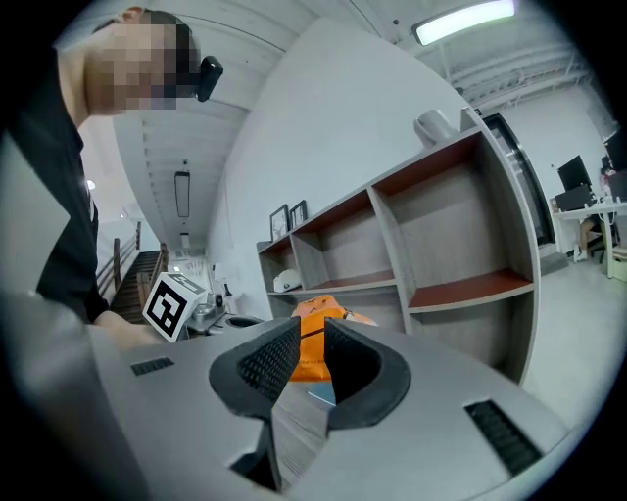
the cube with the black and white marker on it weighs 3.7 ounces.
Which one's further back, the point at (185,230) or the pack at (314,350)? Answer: The point at (185,230)
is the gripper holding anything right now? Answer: it doesn't look like it, the jaws are open with an orange packet just beyond them.
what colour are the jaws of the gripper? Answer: black
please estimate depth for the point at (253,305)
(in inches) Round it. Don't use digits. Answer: Fifty inches
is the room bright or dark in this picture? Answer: it's bright, with a ceiling light on.
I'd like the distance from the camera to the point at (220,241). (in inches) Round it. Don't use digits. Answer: Eighty-one inches
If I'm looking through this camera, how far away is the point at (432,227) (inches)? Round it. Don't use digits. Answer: Twelve inches
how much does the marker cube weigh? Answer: 3.7 ounces
